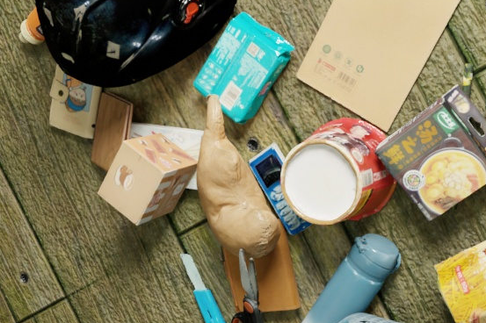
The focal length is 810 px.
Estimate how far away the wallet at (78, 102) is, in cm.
123.3
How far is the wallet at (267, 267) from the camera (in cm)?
115.0
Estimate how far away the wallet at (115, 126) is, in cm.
119.1
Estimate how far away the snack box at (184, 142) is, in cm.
118.1
